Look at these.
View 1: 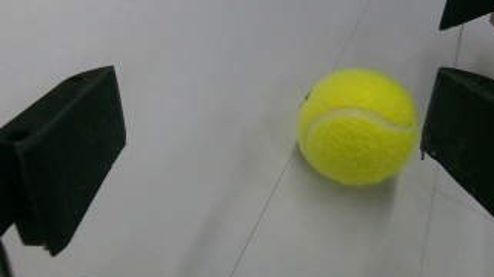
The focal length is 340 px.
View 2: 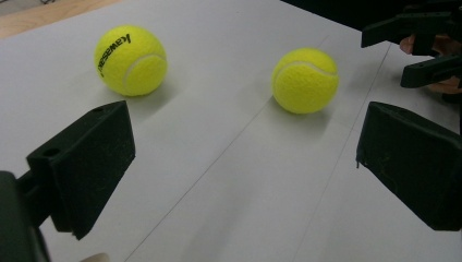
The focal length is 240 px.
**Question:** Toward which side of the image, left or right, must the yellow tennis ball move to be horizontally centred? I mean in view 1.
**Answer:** left

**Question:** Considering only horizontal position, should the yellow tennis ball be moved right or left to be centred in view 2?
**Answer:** right

